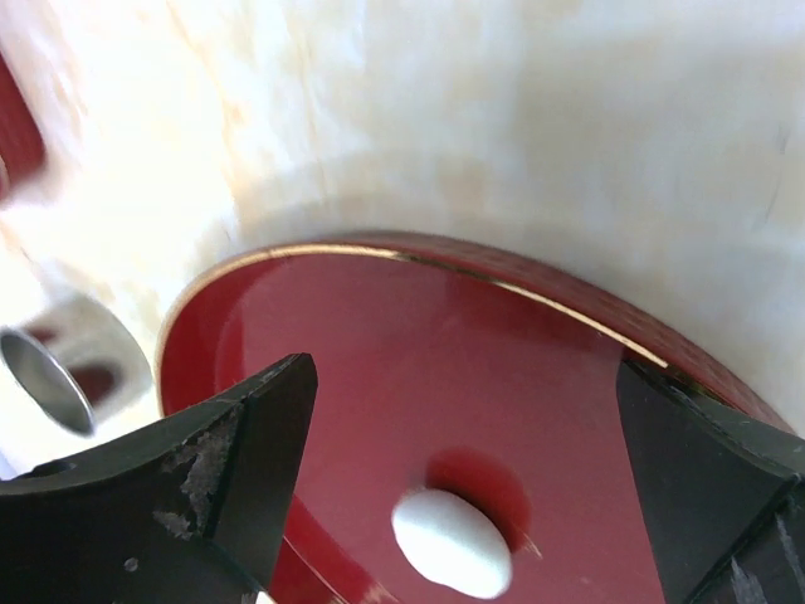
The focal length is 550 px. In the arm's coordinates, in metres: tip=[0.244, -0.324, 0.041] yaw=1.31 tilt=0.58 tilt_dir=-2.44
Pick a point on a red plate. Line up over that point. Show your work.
Red plate: at (466, 345)
Going straight down, the gripper lands at: (492, 336)
Error right in the picture ≈ -0.008 m
Error up in the picture ≈ -0.007 m
Picture right, in the arm's axes = (cos(yaw), sin(yaw)) = (cos(1.31), sin(1.31)) = (0.258, 0.966)
Picture up, in the arm's axes = (-sin(yaw), cos(yaw)) = (-0.966, 0.258)
Move = error right × picture right + error up × picture up = -0.008 × (0.258, 0.966) + (-0.007) × (-0.966, 0.258) = (0.005, -0.010) m
Goal = tip + move = (0.244, -0.324) + (0.005, -0.010) = (0.249, -0.334) m
Distance to move = √(0.005² + (-0.010)²) = 0.011 m
Lined up before moving (within 0.02 m)? 0.011 < 0.02, so yes
